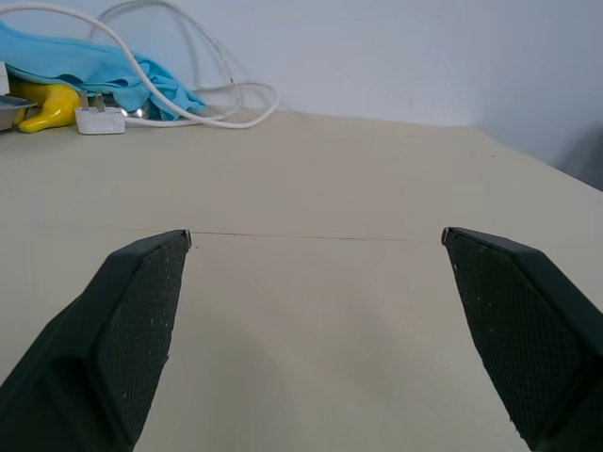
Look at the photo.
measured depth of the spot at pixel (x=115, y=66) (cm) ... 46.1
